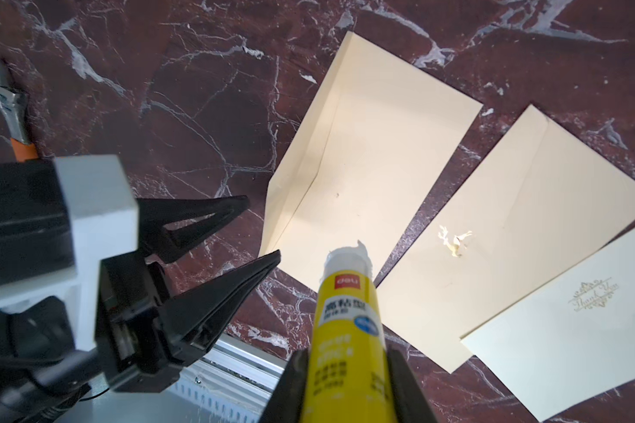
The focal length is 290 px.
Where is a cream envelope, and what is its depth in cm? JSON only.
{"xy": [543, 203], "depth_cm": 22.4}
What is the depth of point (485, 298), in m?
0.260
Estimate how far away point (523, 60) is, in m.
0.202
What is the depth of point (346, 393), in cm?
7.2
